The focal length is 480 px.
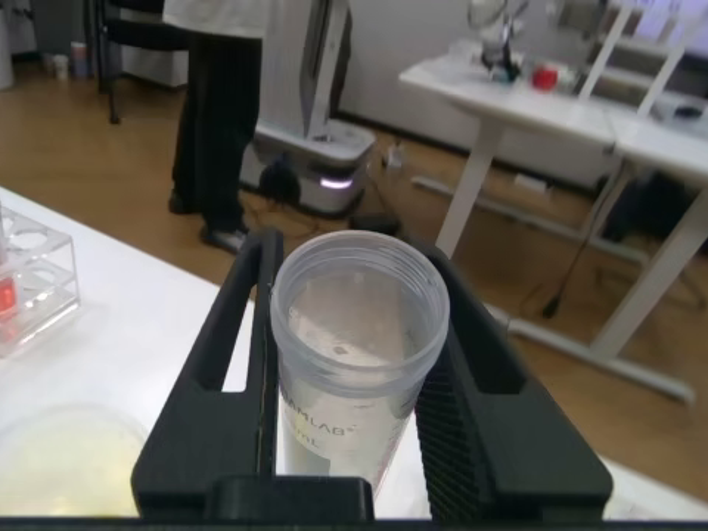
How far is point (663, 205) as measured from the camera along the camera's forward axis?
2.609 meters

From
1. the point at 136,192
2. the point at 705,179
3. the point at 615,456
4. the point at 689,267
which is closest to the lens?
the point at 705,179

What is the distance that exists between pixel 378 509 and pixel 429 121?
312.0 cm

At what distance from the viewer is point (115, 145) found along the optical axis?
224.5 cm

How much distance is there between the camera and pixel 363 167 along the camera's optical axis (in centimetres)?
218.3

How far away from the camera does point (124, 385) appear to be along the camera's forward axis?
1.145ft

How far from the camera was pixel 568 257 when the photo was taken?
2316mm

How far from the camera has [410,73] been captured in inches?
58.15

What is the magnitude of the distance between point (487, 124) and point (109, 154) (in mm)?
1701

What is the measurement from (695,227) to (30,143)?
8.424 feet

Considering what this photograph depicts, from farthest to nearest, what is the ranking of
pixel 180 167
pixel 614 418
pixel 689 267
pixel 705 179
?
pixel 689 267 > pixel 180 167 > pixel 614 418 > pixel 705 179

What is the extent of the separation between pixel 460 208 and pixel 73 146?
70.77 inches

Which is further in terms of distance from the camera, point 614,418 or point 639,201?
point 639,201

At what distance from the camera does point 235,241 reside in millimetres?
1702

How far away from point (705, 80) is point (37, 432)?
9.963 feet

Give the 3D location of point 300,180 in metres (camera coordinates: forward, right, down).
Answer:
(2.033, -0.233, -0.361)

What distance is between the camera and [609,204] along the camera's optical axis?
2367 millimetres

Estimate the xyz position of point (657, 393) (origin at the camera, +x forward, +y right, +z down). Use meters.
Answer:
(1.657, 0.983, 0.417)

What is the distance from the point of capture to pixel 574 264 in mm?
2265

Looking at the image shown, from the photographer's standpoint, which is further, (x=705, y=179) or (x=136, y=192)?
(x=136, y=192)

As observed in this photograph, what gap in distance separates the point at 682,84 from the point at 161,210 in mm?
2521

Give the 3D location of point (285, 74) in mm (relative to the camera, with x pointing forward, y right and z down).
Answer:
(1922, -280, -773)

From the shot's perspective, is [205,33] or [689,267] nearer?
[205,33]
